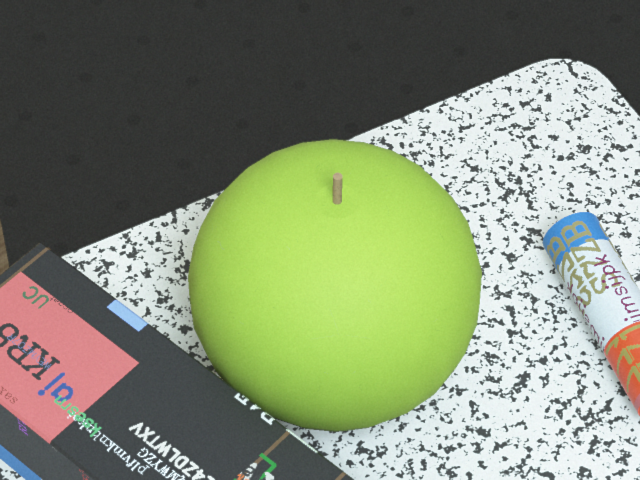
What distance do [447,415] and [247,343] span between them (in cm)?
7.7

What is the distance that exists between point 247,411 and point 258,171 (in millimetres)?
65

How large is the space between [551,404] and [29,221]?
946 millimetres

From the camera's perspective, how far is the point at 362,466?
0.569 meters

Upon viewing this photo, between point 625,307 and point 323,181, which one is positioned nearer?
point 323,181

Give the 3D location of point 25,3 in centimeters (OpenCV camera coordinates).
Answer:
(-23.6, -19.0, 161.9)

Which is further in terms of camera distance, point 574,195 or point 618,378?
point 574,195

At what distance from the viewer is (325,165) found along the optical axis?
1.774ft

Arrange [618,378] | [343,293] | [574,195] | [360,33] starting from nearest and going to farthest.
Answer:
[343,293]
[618,378]
[574,195]
[360,33]

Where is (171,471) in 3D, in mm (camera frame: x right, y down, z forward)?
(-39, 60, 526)

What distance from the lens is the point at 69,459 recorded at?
0.528 meters

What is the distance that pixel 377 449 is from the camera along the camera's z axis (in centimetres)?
57.2

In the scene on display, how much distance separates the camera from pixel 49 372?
1.785ft

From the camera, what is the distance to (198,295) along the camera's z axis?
545mm

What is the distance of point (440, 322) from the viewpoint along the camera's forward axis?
20.98 inches

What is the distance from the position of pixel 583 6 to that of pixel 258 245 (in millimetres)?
1133

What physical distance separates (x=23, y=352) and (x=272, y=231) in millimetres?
78

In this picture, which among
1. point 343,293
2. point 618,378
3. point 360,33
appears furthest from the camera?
point 360,33

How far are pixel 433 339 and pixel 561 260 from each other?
0.263ft

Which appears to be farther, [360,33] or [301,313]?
[360,33]

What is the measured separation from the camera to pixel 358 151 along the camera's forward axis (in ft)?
1.799

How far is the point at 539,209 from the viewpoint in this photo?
0.626 meters

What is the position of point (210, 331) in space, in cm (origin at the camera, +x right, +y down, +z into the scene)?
(-2.9, 2.5, 54.2)
